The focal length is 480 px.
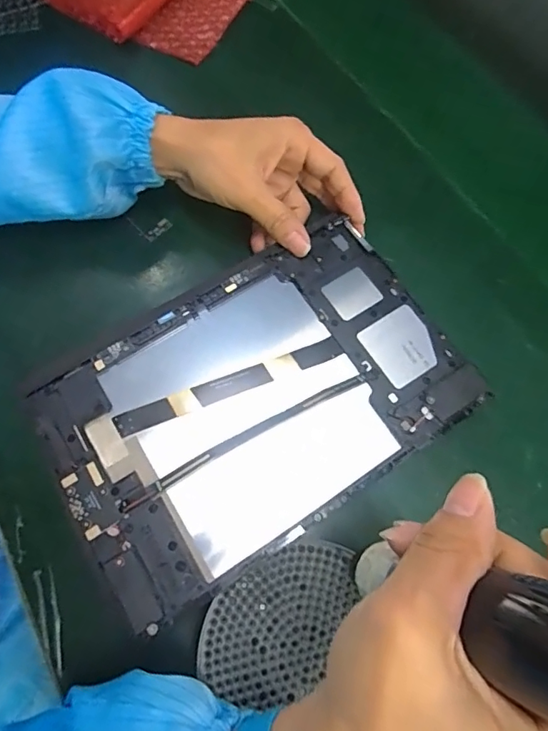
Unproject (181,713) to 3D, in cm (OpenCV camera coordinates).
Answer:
(-4.0, 14.2, 21.1)

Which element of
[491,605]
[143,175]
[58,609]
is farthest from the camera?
[143,175]

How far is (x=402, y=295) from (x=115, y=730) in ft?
0.88

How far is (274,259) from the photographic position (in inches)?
12.42

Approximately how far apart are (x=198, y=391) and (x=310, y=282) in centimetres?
10.0

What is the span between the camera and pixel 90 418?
0.916ft

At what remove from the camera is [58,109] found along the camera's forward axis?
27.1 centimetres

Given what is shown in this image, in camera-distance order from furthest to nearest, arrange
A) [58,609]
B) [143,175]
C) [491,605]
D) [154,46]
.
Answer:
[154,46] > [143,175] > [58,609] > [491,605]

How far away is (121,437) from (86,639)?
0.11m

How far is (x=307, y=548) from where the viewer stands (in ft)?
0.94

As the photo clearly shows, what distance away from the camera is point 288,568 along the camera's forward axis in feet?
0.93

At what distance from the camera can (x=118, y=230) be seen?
0.34 m

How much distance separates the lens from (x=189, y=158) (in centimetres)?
28.9

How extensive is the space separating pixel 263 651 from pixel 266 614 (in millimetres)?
17

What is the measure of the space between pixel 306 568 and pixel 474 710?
0.446ft

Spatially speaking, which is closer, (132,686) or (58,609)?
(132,686)

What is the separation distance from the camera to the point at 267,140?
294 millimetres

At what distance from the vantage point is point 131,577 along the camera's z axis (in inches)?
10.17

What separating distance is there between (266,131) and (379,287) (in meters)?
0.12

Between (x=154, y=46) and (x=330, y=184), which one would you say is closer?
(x=330, y=184)

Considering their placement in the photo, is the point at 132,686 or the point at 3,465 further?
the point at 3,465

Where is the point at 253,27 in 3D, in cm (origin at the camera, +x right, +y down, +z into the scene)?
(-1.9, -30.1, 40.4)

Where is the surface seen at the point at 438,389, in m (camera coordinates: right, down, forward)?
(0.095, 0.012, 0.297)
